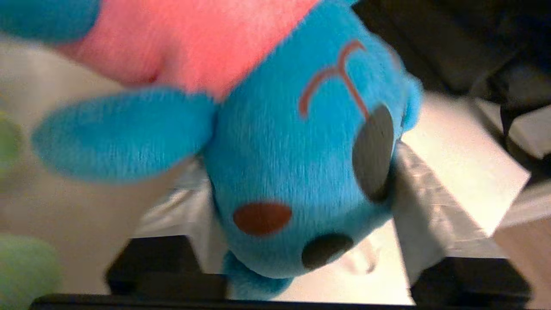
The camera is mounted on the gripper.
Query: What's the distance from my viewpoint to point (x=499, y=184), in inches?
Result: Maybe 11.3 in.
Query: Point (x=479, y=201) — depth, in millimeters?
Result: That's 261 mm.
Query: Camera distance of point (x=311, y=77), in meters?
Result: Point (x=311, y=77) sits about 0.095 m away.
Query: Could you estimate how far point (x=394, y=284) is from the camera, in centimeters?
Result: Around 17.7 cm.
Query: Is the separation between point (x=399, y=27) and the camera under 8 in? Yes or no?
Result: no
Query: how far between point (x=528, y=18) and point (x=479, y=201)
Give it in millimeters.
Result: Looks like 183 mm.
